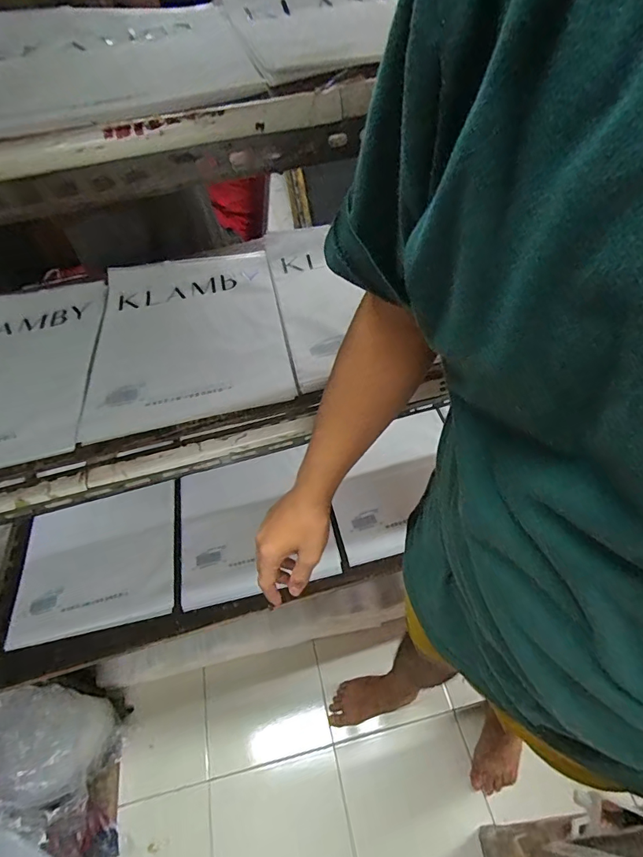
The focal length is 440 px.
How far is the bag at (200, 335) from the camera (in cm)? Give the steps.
Edge pixels: (78, 426), (295, 379)
Actual span ~ 35.9 cm
Span in pixels = sqrt((295 - 78)**2 + (426 - 379)**2) = 222 px
Distance from the camera = focal length * actual span / span in pixels = 440 * 35.9 / 222 = 71.2 cm
